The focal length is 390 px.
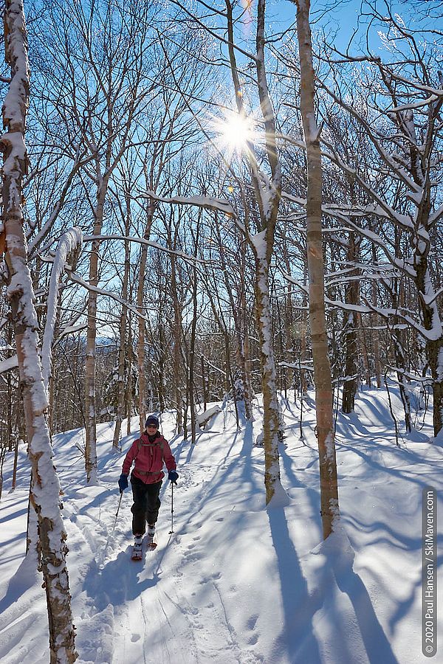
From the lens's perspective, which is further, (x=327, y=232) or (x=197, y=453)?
(x=197, y=453)

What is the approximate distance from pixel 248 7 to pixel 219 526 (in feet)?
26.2

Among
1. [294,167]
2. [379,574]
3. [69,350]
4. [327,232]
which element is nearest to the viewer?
[379,574]

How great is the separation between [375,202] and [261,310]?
378 centimetres

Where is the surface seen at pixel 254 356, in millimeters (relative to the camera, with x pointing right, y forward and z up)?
(2143, 25562, -1613)

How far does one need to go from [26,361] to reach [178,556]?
11.5 feet

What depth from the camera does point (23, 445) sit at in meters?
18.2

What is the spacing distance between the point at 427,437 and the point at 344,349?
4.48 meters

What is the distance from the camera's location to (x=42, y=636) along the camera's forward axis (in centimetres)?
317

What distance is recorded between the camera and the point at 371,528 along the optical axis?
159 inches

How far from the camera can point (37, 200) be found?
8.34m

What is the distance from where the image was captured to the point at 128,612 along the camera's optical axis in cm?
362

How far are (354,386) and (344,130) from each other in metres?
7.61

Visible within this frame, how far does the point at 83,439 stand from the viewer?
16.9 meters

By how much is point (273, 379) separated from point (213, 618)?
10.7 feet

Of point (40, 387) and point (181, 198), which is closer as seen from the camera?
point (40, 387)

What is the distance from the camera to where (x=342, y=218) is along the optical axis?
7.72 m

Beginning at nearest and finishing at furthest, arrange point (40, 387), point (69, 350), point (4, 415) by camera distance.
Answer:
point (40, 387) < point (4, 415) < point (69, 350)

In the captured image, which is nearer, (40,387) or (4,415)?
(40,387)

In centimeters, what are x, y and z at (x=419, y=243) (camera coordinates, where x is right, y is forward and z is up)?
(379, 749, 169)

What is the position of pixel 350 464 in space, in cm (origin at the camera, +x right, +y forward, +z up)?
(224, 682, -231)

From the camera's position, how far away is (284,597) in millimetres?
3248

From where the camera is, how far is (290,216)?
25.6 feet
